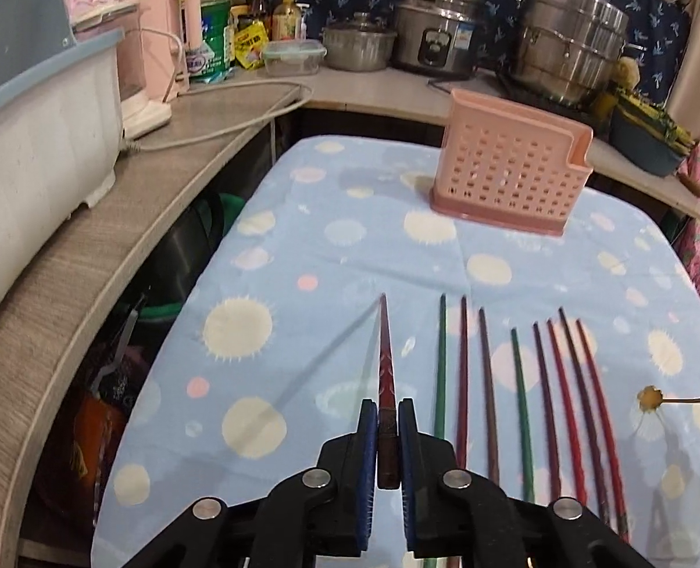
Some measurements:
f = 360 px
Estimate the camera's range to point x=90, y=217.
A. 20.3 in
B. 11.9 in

B

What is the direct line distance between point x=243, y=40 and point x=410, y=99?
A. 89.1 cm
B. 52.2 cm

B

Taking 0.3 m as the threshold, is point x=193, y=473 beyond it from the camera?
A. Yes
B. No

B

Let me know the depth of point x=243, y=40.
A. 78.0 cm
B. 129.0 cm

A

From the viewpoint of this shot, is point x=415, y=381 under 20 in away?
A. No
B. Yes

B

